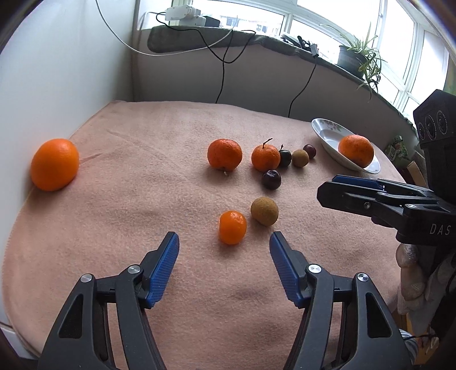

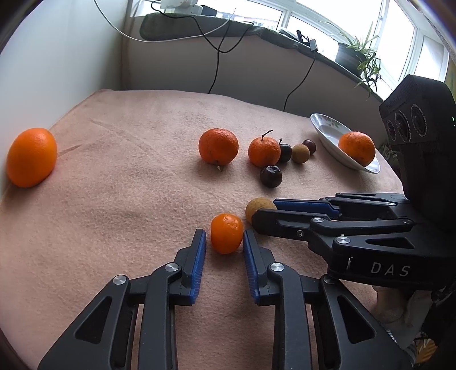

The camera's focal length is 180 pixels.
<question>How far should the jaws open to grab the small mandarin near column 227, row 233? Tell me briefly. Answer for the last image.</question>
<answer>Close to 0.9 inches.</answer>
